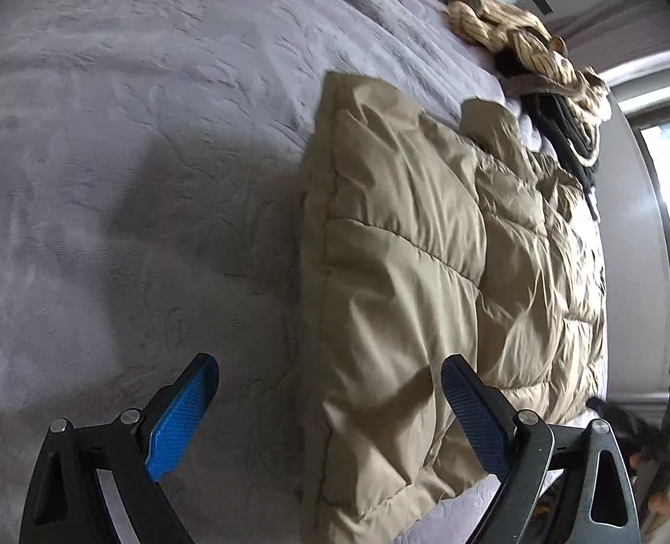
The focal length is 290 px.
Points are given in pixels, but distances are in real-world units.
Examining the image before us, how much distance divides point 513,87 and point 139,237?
2.032 feet

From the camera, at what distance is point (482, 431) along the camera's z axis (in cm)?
7.3

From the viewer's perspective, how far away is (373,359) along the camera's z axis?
95mm

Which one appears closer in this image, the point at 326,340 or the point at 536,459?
the point at 536,459

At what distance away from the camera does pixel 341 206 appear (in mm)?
104

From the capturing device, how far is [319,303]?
0.10 metres

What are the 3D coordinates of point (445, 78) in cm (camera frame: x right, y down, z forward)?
(14.7, -25.7, 30.1)

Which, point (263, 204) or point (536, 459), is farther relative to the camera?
point (263, 204)

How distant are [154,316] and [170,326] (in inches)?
0.39

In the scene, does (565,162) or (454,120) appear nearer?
(454,120)

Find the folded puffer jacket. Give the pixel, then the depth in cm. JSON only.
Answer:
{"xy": [419, 284], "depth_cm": 10.7}

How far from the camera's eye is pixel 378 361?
0.316ft

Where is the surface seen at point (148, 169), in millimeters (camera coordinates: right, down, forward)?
(-106, -59, 133)

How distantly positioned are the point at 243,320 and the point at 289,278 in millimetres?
36

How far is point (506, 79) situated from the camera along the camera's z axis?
0.40m

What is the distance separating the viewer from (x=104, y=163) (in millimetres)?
120

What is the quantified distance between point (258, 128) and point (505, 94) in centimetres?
48.4

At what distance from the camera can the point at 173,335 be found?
0.429 ft
